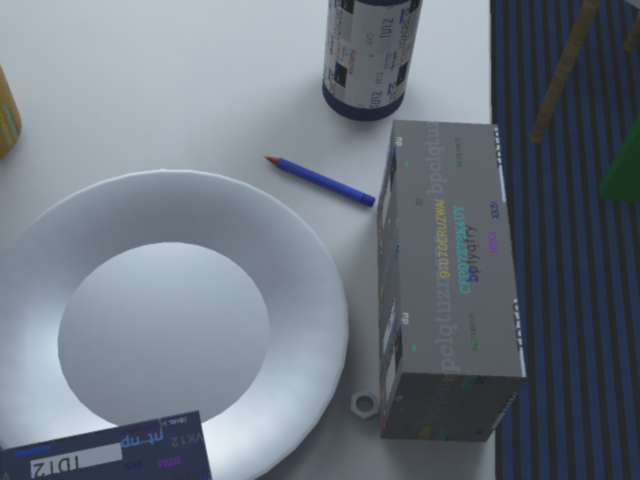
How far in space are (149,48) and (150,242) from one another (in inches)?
7.08

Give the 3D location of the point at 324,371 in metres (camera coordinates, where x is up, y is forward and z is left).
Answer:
(-0.078, 0.506, -0.003)

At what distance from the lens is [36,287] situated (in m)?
0.533

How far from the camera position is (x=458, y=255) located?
1.507ft

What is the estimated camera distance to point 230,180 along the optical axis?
57.3 centimetres

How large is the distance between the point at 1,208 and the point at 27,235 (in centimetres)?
4.7

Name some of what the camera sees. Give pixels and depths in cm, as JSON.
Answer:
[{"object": "plate", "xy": [171, 317], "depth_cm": 53.4}]

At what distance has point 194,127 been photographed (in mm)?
621

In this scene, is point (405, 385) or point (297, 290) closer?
point (405, 385)

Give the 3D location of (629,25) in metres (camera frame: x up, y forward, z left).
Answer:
(0.510, 2.029, -0.735)

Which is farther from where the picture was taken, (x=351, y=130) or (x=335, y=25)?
(x=351, y=130)

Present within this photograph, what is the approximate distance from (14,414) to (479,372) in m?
0.262

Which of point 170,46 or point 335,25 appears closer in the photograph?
point 335,25

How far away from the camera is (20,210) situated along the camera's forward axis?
57.6 cm

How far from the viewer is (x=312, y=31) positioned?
678 mm

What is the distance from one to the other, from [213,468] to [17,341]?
144 millimetres

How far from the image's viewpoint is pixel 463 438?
1.639ft

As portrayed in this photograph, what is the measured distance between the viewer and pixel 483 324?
0.438m
